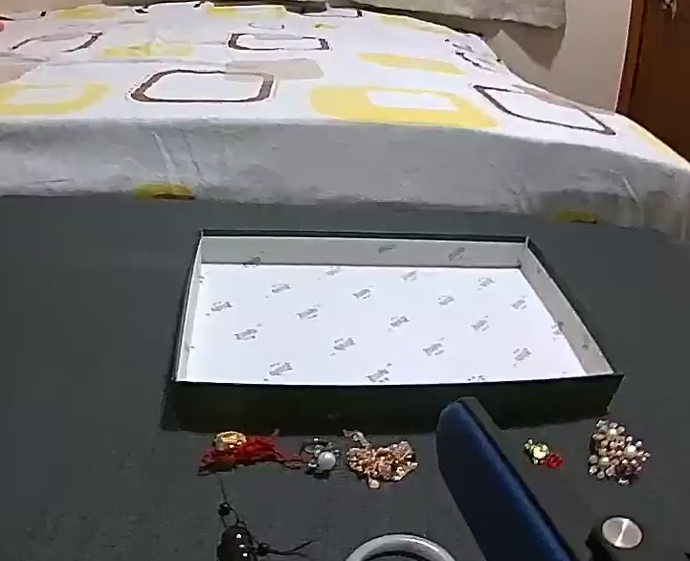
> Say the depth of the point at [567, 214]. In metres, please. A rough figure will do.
0.79m
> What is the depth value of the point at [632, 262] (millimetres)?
667mm
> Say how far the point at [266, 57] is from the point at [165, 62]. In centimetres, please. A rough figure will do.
20cm
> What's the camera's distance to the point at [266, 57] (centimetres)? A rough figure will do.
111cm
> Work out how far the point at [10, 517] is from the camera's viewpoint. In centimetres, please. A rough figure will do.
28cm
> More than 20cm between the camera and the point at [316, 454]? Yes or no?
Yes
